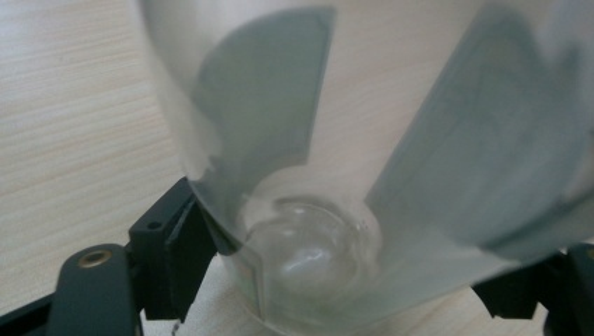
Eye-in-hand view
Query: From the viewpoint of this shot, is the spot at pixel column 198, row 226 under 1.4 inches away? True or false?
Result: false
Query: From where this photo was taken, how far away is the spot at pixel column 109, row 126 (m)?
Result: approx. 0.165 metres
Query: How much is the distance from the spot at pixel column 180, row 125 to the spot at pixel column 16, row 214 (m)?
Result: approx. 0.086 metres
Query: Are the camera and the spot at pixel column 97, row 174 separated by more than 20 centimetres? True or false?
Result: false
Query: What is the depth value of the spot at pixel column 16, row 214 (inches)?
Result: approx. 5.2 inches
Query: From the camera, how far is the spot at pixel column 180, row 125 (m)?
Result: approx. 0.181 metres
